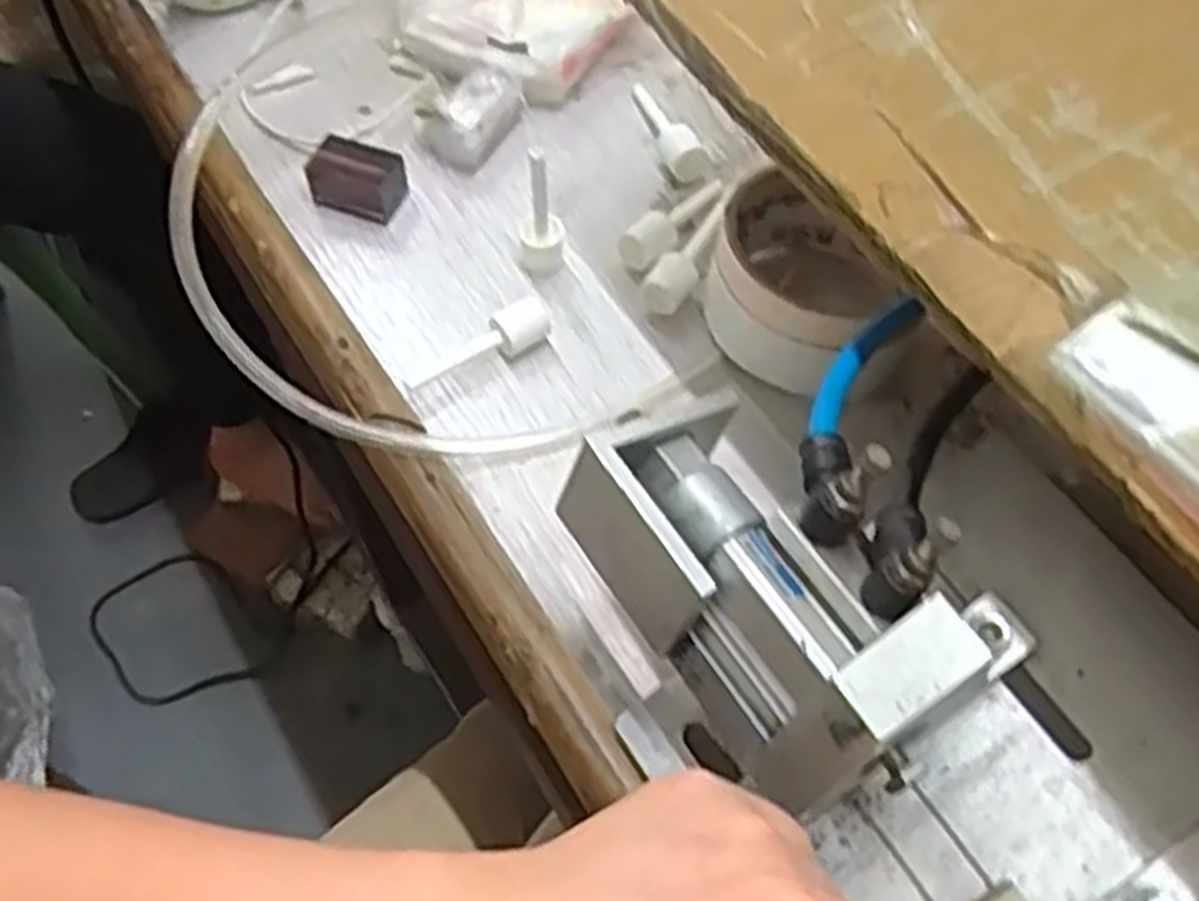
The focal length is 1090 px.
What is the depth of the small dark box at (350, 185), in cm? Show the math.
Opposite edges: (306, 163), (405, 195)
Actual size: about 4.7 cm
Size in pixels = sqrt((405 - 306)^2 + (195 - 163)^2) = 104 px
Depth = focal length * actual size / size in pixels = 1090 * 4.7 / 104 = 49.3 cm
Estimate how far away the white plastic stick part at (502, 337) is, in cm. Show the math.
Opposite edges: (408, 389), (545, 307)
Actual size: about 6.5 cm
Size in pixels = sqrt((545 - 408)^2 + (389 - 307)^2) = 160 px
Depth = focal length * actual size / size in pixels = 1090 * 6.5 / 160 = 44.3 cm
